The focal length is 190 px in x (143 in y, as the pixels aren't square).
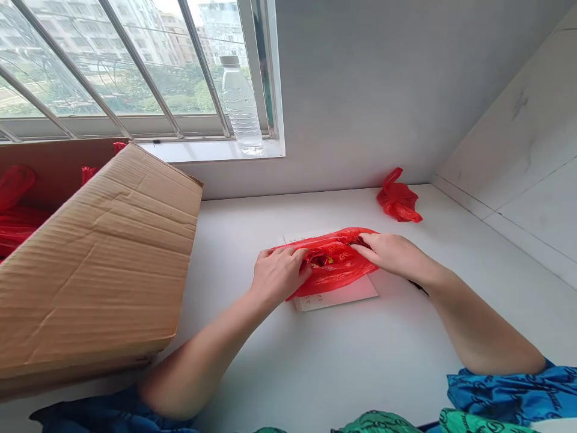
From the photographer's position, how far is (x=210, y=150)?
2.042 feet

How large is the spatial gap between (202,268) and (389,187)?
624mm

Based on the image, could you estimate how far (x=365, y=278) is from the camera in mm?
372

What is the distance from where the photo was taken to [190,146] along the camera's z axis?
59.8 centimetres

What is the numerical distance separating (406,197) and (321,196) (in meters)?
0.265

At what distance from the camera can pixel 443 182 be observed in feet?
1.961

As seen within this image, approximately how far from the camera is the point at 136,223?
27.4 centimetres

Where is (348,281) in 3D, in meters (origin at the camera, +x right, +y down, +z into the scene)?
(0.107, 0.150, 0.323)

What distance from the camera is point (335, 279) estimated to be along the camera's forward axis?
1.061 feet

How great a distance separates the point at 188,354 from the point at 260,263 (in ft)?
0.525

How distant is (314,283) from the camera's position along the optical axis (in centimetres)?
32.4

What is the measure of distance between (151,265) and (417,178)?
0.786 m

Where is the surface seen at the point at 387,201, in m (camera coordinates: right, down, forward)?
(0.286, -0.057, 0.520)

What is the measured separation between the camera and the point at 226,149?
0.617 m

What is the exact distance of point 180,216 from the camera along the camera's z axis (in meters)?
0.348

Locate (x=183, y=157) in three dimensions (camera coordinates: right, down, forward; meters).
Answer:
(-0.326, -0.246, 0.635)
